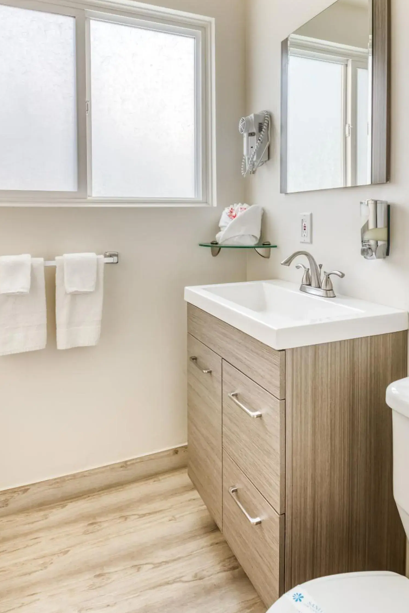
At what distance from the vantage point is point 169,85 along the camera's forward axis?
6.43ft

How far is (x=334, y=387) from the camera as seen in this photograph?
1.13 m

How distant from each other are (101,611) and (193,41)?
2338mm

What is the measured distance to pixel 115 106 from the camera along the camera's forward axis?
73.3 inches

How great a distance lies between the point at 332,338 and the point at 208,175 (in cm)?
125

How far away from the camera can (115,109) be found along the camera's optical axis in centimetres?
186

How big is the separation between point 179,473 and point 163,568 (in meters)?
0.58

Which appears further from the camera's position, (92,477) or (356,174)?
(92,477)

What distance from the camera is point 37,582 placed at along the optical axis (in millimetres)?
1485

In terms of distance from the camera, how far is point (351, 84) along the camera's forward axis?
4.50ft

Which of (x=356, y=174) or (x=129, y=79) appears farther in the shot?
(x=129, y=79)

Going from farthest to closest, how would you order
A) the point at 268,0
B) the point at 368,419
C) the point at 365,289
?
the point at 268,0, the point at 365,289, the point at 368,419

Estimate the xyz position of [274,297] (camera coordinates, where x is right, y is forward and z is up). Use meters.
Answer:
(0.29, 1.72, 0.04)

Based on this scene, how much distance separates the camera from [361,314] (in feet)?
3.93

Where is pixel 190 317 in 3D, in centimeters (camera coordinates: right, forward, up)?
(-6, 174, -4)

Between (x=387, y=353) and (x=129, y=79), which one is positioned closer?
(x=387, y=353)

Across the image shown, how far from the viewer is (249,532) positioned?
130 cm

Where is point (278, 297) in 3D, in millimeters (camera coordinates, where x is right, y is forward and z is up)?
(296, 1695, 38)

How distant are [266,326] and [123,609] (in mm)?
1024

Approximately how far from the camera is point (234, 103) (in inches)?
80.1

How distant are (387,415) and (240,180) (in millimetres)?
1334

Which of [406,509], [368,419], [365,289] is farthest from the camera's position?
[365,289]

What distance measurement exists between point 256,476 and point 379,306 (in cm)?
63
